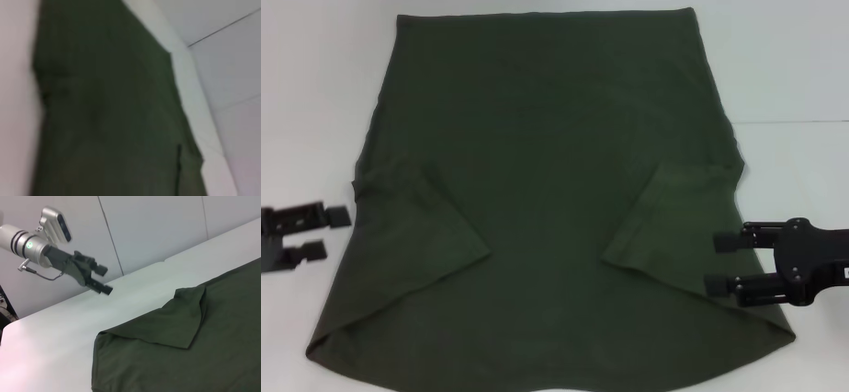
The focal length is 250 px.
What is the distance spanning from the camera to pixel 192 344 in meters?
0.46

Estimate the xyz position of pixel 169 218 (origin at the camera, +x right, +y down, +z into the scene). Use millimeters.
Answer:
(139, -287, 939)

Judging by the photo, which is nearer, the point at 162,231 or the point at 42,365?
the point at 42,365

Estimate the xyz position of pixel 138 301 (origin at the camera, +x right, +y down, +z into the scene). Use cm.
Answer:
(1.7, 1.8, 70.1)

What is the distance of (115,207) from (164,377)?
62.5 centimetres

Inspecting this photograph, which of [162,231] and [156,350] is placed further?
[162,231]

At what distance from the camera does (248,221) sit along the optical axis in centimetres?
108.4

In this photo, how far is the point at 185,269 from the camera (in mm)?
811

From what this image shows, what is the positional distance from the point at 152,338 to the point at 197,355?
4.20 inches

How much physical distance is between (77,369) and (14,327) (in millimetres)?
384

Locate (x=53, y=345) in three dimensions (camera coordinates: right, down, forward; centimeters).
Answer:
(-19.7, 12.5, 61.7)

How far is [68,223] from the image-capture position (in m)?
0.81

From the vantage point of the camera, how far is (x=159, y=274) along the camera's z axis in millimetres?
831

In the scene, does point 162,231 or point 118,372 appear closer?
point 118,372

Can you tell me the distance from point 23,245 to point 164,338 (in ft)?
1.16

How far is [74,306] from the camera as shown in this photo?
0.80 metres

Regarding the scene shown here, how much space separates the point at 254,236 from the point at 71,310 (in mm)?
692

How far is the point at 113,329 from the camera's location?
58.4 cm

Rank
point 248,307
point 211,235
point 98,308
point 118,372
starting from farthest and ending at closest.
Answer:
1. point 211,235
2. point 98,308
3. point 248,307
4. point 118,372

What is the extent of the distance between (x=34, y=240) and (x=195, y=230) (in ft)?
2.21

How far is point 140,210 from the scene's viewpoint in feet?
2.90

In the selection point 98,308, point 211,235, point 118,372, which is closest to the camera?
point 118,372

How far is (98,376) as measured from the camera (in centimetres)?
46.1
